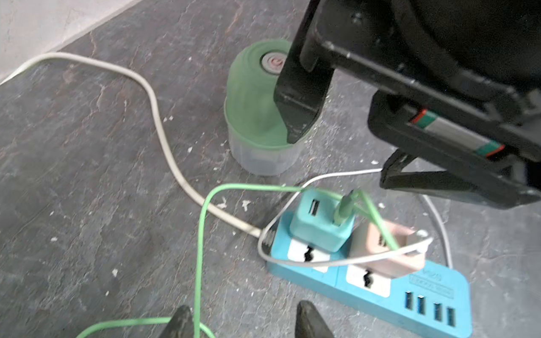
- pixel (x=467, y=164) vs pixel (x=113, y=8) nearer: Pixel (x=467, y=164).
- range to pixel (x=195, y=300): 9.4 inches.
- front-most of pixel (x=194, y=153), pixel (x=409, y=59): Pixel (x=409, y=59).
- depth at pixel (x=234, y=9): 18.3 inches.
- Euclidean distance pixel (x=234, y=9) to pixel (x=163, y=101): 8.6 inches.
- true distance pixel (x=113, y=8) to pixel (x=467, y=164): 21.4 inches.
